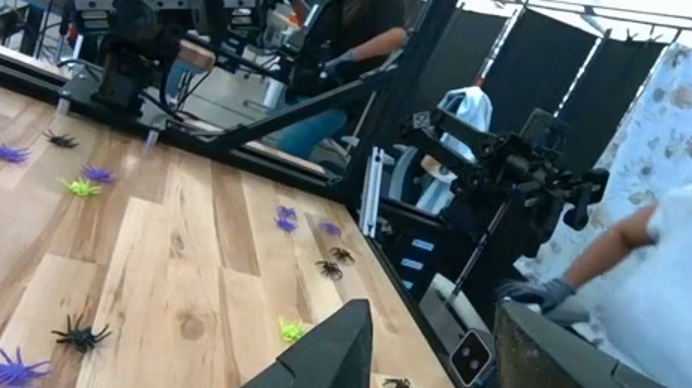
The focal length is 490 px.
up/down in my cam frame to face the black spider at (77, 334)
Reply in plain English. For the fingers to point right at the black spider at (77, 334), the wrist-cam view says move down.
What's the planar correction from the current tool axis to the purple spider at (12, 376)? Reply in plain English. To line the gripper up with the purple spider at (12, 376), it should move 22.4 cm left and 10.7 cm down.
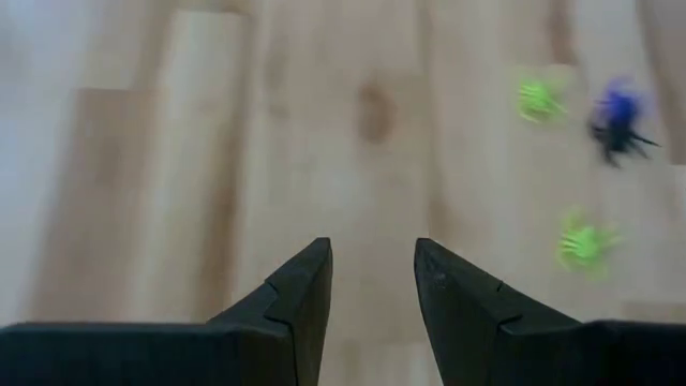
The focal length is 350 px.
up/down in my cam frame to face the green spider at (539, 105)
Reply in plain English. For the fingers to point right at the green spider at (539, 105), the wrist-cam view says move up.
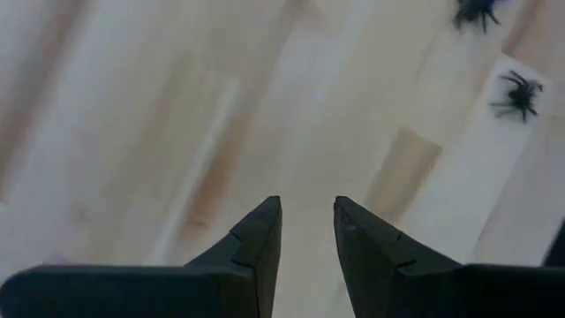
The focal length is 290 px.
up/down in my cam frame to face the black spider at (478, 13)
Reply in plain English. For the fingers to point right at the black spider at (478, 13), the wrist-cam view says move up.
